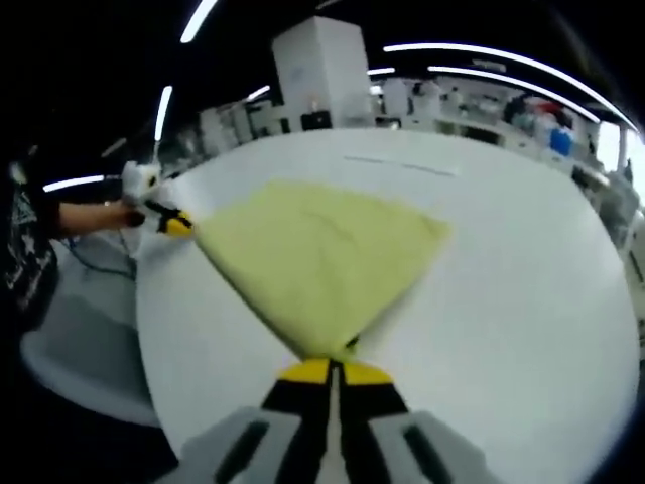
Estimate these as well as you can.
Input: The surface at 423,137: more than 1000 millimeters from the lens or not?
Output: nope
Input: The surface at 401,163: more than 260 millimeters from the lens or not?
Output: yep
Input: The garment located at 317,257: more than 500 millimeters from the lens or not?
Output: nope
